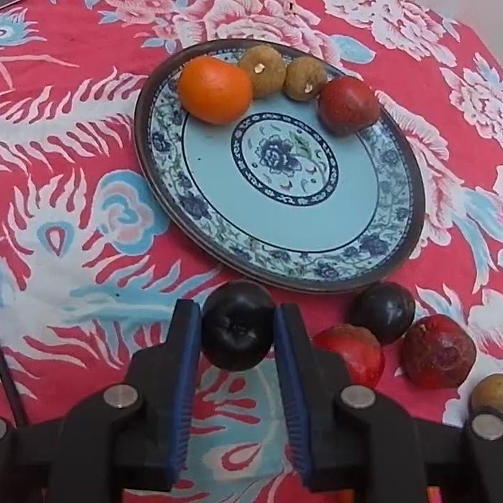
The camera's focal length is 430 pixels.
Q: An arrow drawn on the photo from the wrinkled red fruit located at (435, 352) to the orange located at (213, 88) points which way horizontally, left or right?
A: Left
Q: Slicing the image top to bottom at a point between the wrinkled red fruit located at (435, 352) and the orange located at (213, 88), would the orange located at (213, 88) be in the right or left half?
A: Left
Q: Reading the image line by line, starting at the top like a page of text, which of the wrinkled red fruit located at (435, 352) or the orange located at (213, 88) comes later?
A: The wrinkled red fruit
